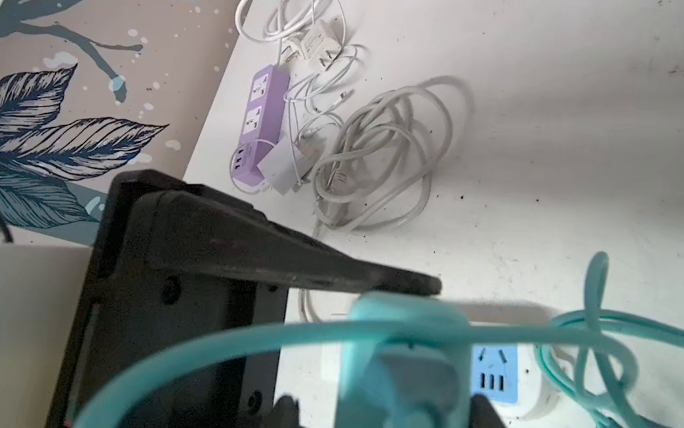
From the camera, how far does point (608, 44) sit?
12.02 inches

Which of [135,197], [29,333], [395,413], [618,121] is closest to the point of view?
[395,413]

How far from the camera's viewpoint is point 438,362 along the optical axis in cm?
8.4

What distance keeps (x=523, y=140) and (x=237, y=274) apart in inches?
10.98

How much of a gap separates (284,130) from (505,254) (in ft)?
1.20

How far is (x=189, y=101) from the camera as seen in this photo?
2.788 ft

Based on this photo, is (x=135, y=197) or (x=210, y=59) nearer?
(x=135, y=197)

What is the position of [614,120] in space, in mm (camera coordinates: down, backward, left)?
(-62, -289, -192)

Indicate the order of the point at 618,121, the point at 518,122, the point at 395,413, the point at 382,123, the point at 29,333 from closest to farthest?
the point at 395,413 → the point at 29,333 → the point at 618,121 → the point at 518,122 → the point at 382,123

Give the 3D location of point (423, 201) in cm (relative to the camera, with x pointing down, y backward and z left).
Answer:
(-1.2, -39.2, -7.5)

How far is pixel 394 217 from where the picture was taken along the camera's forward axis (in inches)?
16.29

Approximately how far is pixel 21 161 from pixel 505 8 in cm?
72.1

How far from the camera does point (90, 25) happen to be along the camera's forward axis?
0.73 meters

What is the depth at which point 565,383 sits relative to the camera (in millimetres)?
265

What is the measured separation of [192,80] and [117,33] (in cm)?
14.1

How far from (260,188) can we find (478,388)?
35.3cm

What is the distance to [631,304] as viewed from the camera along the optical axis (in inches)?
10.14

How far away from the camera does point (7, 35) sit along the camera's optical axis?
0.67 metres

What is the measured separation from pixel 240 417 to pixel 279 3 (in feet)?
2.10

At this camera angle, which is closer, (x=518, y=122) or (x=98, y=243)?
(x=98, y=243)

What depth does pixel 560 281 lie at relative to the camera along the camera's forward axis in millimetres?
290

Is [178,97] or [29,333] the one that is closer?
[29,333]

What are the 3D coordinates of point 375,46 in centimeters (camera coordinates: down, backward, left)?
(-18.8, -50.9, -4.2)
